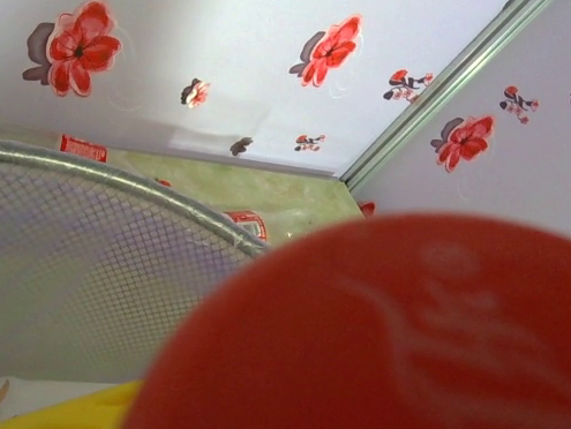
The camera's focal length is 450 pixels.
Between the surface at column 95, row 183 and the surface at column 64, row 67, the one lying at greater depth is the surface at column 64, row 67.
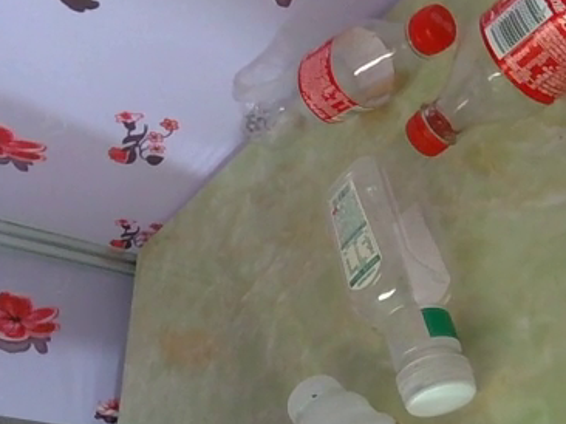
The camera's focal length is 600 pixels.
Between the back bottle near column 348, row 65 and the surface at column 461, row 130, the one lying at greater depth is the back bottle near column 348, row 65.
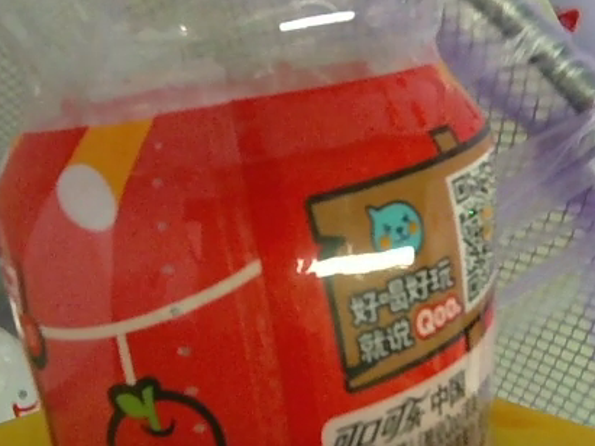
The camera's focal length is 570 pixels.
Between the held bottle near column 261, row 336 and the surface at column 534, row 102, the one lying at greater depth is the surface at column 534, row 102.
